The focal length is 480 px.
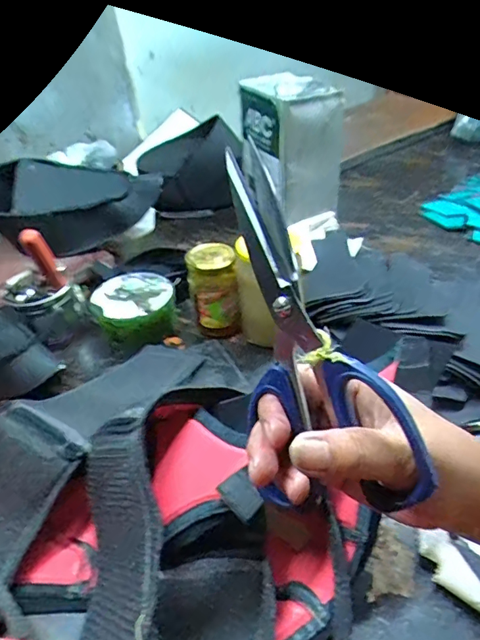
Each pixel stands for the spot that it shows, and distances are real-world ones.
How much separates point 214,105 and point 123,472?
1.192m

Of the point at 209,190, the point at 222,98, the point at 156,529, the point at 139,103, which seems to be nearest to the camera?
the point at 156,529

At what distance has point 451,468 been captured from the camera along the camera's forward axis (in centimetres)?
23.0

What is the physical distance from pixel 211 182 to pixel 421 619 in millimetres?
721

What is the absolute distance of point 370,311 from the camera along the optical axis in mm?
583

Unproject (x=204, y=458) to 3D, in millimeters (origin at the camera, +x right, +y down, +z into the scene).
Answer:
(-27, 105, 366)

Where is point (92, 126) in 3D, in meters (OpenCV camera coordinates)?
(-0.416, -0.546, 1.366)

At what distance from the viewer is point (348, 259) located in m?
0.754

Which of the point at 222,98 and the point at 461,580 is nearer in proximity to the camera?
the point at 461,580

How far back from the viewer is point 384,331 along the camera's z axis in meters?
0.564

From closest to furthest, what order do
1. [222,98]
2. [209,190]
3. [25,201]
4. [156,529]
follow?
1. [156,529]
2. [25,201]
3. [209,190]
4. [222,98]

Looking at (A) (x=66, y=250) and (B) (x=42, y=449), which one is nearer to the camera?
(B) (x=42, y=449)

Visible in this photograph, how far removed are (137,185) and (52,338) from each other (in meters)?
0.256

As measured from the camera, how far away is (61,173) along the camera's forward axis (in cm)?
70.2

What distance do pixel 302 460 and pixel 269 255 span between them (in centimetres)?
9.9

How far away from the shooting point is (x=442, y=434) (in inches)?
9.38

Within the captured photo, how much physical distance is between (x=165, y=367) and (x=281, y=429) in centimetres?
32.2

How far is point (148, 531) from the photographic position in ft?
1.096

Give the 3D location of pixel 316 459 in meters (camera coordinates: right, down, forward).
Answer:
(0.034, 0.061, 0.213)

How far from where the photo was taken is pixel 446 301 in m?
0.656

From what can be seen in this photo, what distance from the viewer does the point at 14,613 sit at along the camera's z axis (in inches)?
14.32

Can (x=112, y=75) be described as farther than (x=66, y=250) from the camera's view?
Yes

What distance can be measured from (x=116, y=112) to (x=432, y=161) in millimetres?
869
